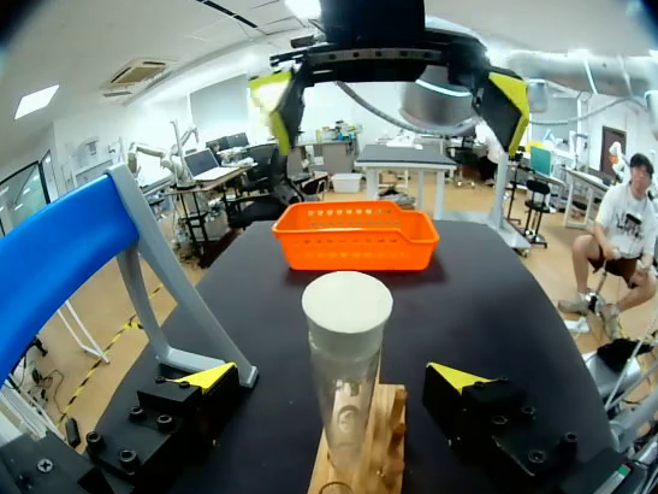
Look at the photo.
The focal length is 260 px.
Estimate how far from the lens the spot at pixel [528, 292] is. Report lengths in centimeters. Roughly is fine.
approximately 36 cm
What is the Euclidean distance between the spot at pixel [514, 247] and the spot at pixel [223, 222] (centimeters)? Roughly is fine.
approximately 276 cm
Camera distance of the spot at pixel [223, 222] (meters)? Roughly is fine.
approximately 2.44 m
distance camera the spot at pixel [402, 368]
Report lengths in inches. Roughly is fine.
approximately 11 in
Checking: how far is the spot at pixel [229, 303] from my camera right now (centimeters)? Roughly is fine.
approximately 41 cm
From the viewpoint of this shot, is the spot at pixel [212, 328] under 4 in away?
no
